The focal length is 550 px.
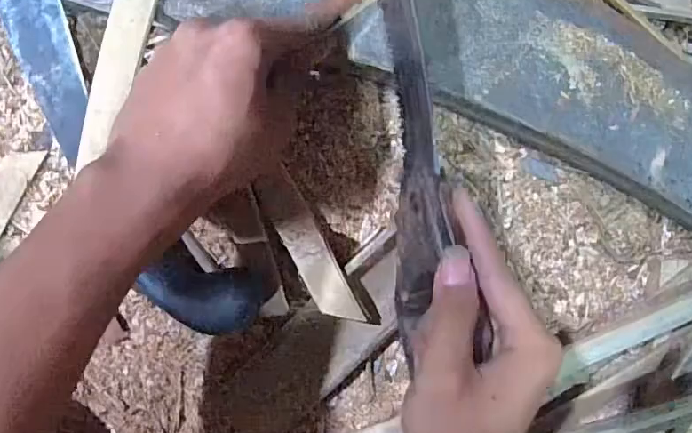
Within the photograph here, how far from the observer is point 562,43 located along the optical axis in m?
0.333

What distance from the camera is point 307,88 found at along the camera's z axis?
354mm

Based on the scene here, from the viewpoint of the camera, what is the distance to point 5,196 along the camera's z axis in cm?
31.9

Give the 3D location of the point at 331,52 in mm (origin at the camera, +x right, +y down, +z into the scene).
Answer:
(-8, -109, 349)

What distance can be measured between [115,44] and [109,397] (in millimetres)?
252

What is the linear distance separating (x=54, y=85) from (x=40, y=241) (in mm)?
125

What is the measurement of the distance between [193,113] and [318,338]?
199 mm

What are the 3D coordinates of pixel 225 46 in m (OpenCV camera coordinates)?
(-0.054, -0.081, 0.243)

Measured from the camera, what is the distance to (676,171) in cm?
35.9

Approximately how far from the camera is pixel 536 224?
1.315 feet

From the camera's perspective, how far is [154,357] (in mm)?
370

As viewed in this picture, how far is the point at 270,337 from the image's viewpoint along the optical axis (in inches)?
14.79

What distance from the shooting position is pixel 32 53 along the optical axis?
281mm

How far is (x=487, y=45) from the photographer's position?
1.066 ft

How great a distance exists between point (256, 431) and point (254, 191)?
18.4cm

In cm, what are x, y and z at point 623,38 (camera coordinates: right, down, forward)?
(19.7, -13.8, 34.3)
